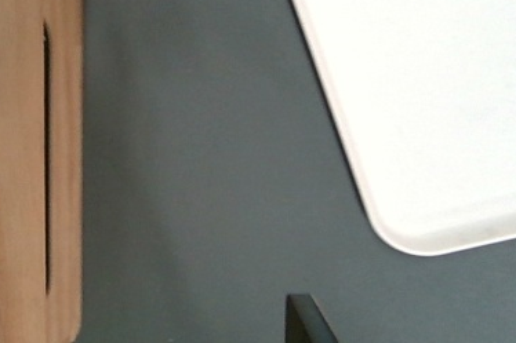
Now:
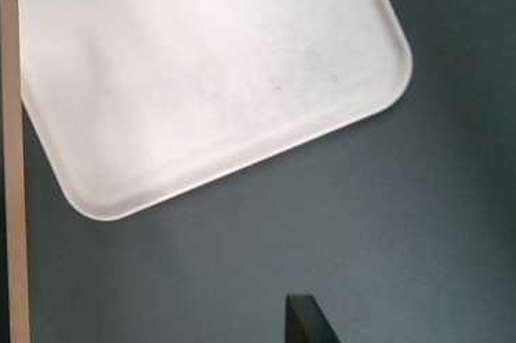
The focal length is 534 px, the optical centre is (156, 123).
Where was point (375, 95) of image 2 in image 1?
out of view
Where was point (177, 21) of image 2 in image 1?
out of view
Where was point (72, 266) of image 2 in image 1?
[362, 298]
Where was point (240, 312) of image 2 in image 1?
out of view
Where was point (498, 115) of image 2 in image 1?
out of view
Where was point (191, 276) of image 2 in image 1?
[513, 325]
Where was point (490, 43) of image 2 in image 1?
out of view
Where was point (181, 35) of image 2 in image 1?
out of view
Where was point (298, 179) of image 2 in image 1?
out of view
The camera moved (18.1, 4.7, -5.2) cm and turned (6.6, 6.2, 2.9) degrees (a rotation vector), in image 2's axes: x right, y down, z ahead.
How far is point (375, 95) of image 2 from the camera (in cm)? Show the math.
Match in image 1: out of view, so can't triangulate
Depth by eye: about 37.8 cm
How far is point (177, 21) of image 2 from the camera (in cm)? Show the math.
Match in image 1: out of view, so can't triangulate
Depth by eye: about 39.7 cm
